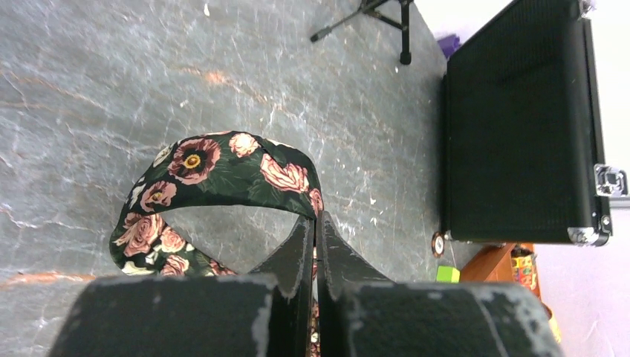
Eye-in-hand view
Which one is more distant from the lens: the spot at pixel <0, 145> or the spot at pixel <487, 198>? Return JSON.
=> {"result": "spot at pixel <487, 198>"}
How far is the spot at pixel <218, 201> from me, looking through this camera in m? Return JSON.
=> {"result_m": 0.133}
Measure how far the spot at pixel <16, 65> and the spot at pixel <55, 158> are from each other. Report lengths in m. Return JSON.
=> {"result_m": 0.055}
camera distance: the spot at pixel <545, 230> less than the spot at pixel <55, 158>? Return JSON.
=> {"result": false}
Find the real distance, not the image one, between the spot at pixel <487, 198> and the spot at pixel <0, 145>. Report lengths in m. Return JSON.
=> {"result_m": 0.454}
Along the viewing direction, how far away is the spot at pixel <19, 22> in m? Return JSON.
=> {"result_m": 0.184}
